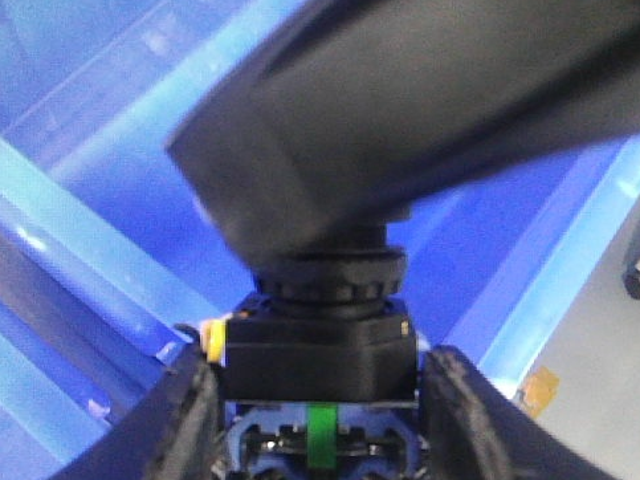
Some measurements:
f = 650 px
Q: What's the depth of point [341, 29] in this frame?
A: 81 mm
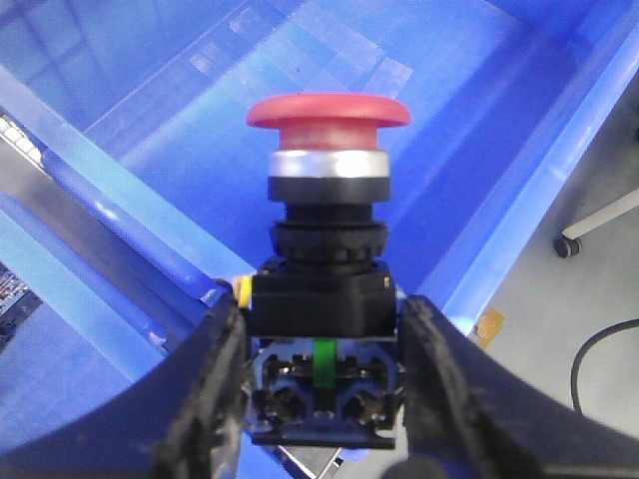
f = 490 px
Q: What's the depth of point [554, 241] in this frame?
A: 1271 mm
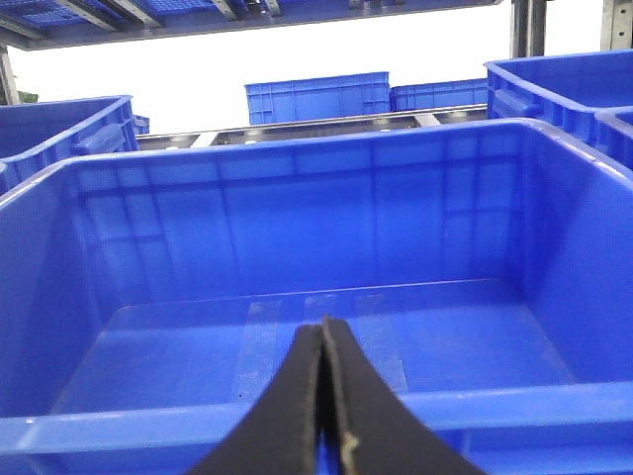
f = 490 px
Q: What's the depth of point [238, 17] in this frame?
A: 1973 mm
